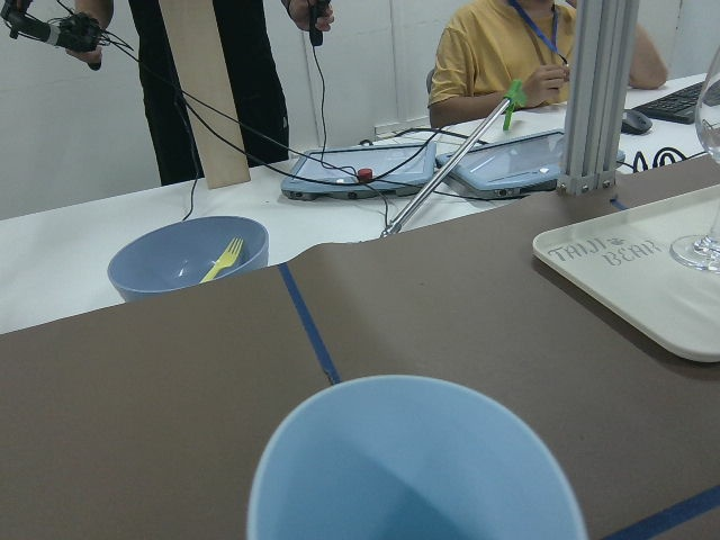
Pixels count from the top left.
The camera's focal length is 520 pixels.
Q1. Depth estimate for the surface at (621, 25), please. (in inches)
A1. Estimated at 22.0 inches.

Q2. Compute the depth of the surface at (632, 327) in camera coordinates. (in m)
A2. Approximately 0.427 metres.

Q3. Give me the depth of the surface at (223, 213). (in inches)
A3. 38.8 inches or so.

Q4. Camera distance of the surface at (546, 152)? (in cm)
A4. About 99.3 centimetres.

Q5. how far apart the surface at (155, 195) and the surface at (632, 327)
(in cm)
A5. ~97.2 centimetres

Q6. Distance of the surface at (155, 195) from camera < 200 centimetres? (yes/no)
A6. yes

